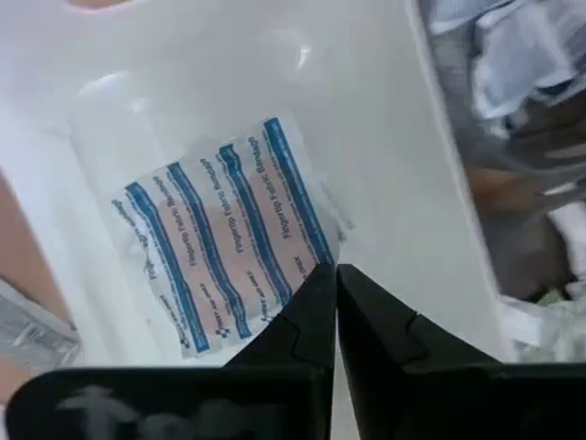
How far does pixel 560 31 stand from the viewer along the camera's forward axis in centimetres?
18.6

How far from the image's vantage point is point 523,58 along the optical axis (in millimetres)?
181

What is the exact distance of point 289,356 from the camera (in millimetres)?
61

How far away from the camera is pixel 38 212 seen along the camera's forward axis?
6.98 inches

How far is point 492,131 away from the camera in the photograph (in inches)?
7.43

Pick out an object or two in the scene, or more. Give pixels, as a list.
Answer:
- blue-striped packet [227,229]

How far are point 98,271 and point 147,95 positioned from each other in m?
0.083

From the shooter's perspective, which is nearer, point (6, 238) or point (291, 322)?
point (291, 322)

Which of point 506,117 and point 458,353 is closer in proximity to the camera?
point 458,353

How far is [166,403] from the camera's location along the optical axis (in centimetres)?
3.4

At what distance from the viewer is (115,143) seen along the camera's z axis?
0.181 metres

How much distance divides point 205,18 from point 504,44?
13.2 centimetres

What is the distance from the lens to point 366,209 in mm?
199

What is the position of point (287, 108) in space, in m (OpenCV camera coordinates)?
(-0.002, -0.054, 0.191)

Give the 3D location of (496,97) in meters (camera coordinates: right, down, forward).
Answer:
(0.098, -0.059, 0.187)

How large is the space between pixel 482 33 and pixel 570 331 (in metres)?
0.164

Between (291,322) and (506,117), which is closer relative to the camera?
(291,322)

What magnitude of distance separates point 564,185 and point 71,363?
269 millimetres
